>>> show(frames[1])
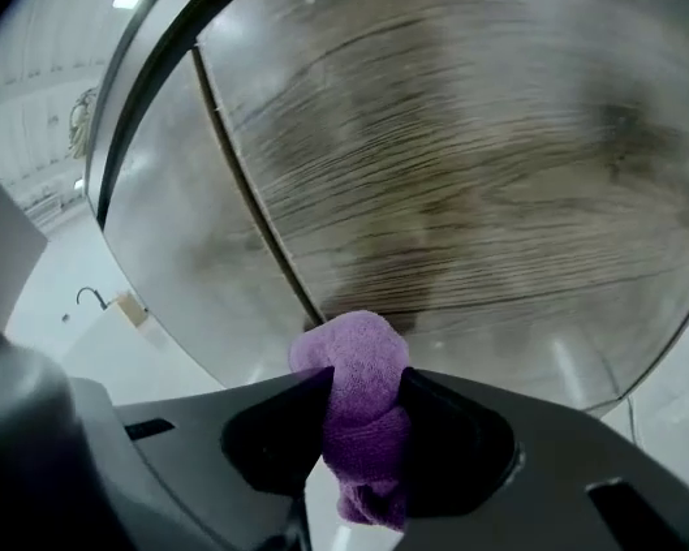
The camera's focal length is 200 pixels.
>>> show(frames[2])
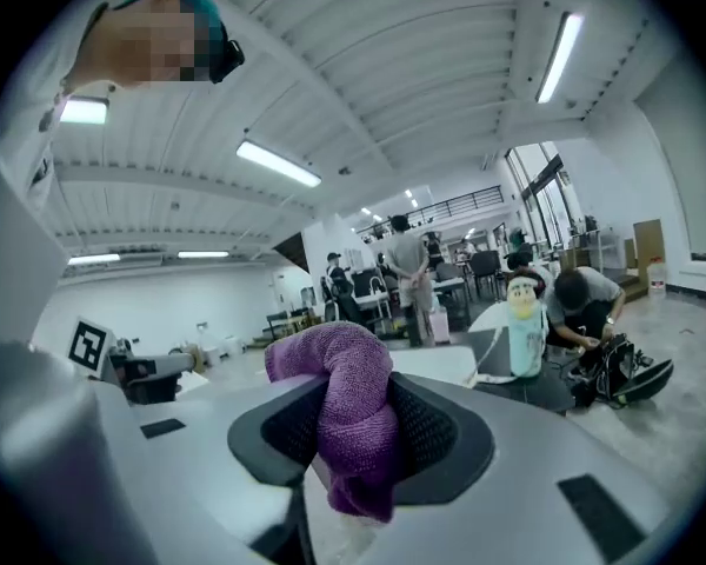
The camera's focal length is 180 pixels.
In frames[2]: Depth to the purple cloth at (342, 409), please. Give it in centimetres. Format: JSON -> {"value_cm": 8.0}
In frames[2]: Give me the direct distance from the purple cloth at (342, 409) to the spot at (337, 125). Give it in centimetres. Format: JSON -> {"value_cm": 245.6}
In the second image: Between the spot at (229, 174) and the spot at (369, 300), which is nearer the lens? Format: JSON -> {"value": "spot at (229, 174)"}
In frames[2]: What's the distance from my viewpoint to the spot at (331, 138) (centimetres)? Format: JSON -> {"value_cm": 184.9}
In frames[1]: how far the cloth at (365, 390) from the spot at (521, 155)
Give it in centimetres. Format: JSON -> {"value_cm": 11.7}
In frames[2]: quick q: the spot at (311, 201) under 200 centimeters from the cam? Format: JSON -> {"value": false}
